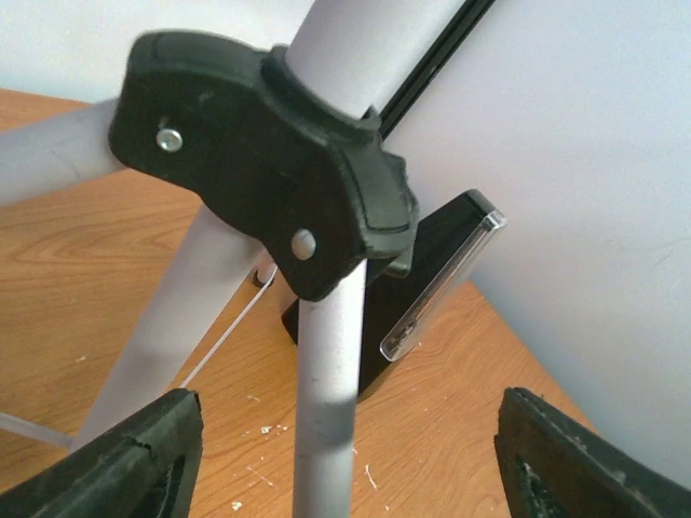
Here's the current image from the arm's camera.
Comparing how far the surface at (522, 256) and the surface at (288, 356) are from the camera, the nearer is the surface at (288, 356).
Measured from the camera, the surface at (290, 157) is 3.1in away.
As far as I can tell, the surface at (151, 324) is 4.5in from the camera.
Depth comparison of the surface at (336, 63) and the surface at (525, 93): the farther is the surface at (525, 93).
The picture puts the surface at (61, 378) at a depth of 10.0in.
